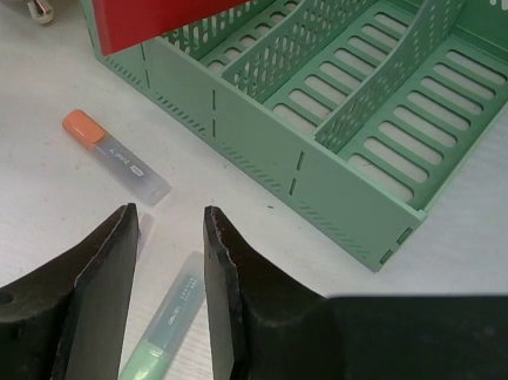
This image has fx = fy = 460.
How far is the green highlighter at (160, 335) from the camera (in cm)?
30.3
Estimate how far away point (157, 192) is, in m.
0.375
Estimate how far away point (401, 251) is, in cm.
34.3
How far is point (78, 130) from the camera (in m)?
0.398
